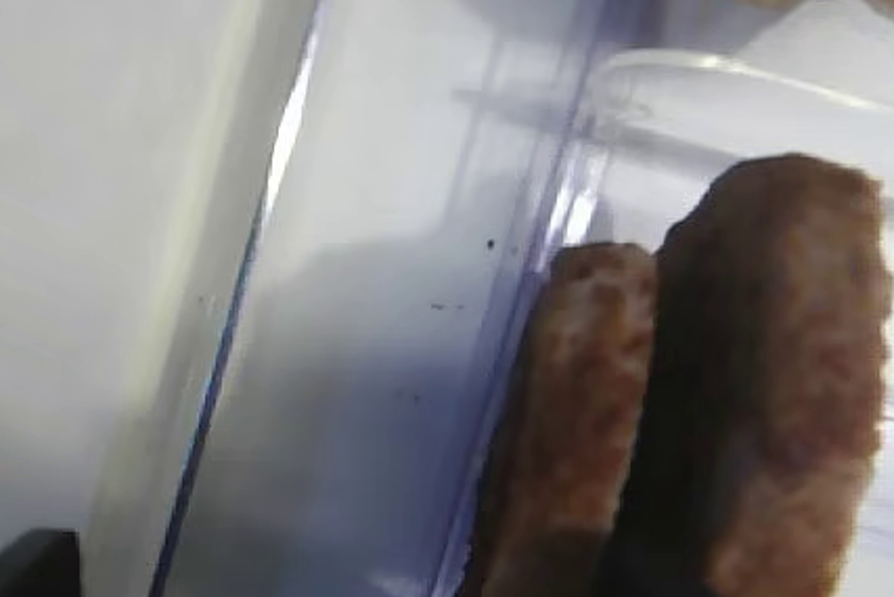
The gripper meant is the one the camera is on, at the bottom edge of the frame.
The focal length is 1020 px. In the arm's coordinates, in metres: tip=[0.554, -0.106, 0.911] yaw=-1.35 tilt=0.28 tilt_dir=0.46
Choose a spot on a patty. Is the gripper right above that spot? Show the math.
Patty: pixel (560, 453)
Spot straight below the gripper: (377, 443)
Offset right in the image ≈ 0.026 m
Offset up in the image ≈ 0.015 m
Image right, in the arm's axes = (cos(yaw), sin(yaw)) = (cos(-1.35), sin(-1.35)) = (0.219, -0.976)
Image up, in the arm's axes = (-sin(yaw), cos(yaw)) = (0.976, 0.219)
Move = offset right * image right + offset up * image up = 0.026 * (0.219, -0.976) + 0.015 * (0.976, 0.219) = (0.020, -0.022) m
Goal = tip + move = (0.554, -0.106) + (0.020, -0.022) = (0.574, -0.128) m
Distance to move = sqrt(0.020^2 + (-0.022)^2) = 0.030 m
Lined up (within 0.02 m)? 0.030 >= 0.02, so no
